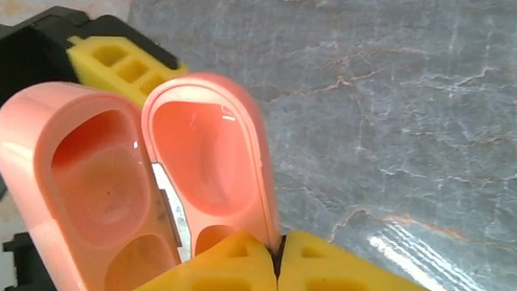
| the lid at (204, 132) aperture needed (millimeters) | 20 |
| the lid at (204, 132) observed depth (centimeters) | 7.8 |
